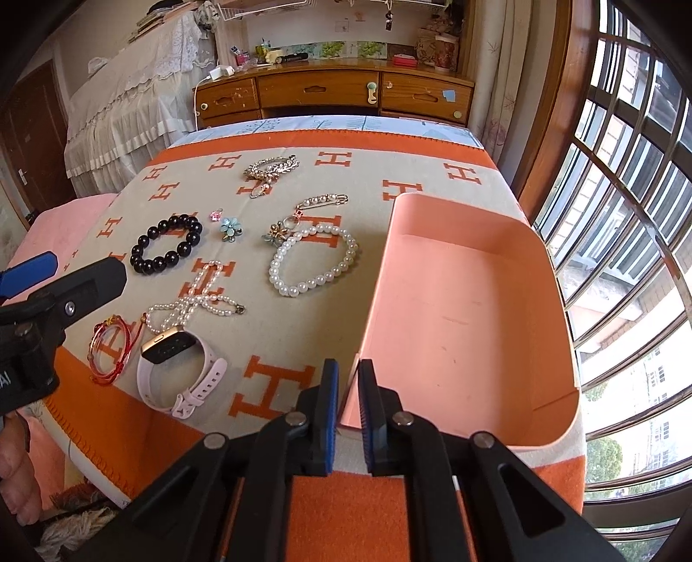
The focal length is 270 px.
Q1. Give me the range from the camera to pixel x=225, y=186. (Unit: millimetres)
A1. 295 mm

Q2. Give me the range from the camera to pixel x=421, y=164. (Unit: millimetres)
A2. 311 mm

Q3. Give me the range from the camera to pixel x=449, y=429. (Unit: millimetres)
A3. 137 mm

